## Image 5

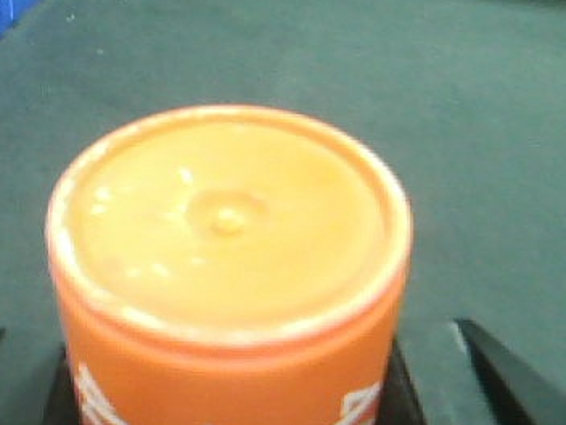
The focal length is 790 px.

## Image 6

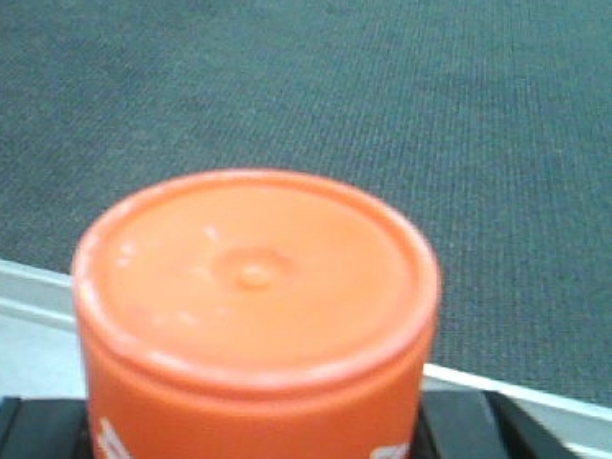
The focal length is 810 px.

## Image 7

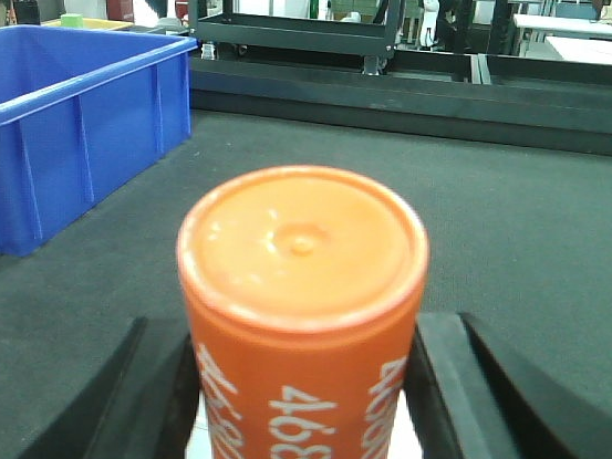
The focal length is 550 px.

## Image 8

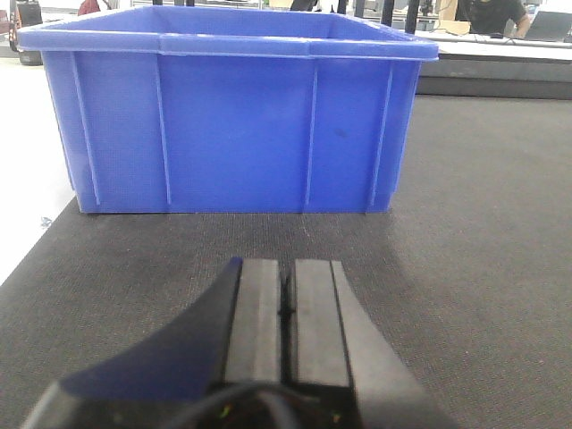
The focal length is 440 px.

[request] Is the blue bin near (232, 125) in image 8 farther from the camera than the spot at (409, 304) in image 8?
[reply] yes
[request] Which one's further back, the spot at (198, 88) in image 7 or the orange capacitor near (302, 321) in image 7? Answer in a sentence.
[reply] In terms of distance to the camera, between the spot at (198, 88) in image 7 and the orange capacitor near (302, 321) in image 7 the larger belongs to the spot at (198, 88) in image 7.
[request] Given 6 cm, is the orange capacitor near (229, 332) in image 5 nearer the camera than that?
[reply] no
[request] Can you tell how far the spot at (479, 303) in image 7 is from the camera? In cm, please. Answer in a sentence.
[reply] Along the camera's viewing axis, the spot at (479, 303) in image 7 is 56.6 cm out.
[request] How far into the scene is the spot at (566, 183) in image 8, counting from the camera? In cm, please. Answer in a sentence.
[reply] The z-distance from the camera to the spot at (566, 183) in image 8 is 56.1 cm.
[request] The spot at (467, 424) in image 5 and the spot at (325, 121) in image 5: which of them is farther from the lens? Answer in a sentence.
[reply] Measured from the camera, the farther of the spot at (467, 424) in image 5 and the spot at (325, 121) in image 5 is the spot at (325, 121) in image 5.
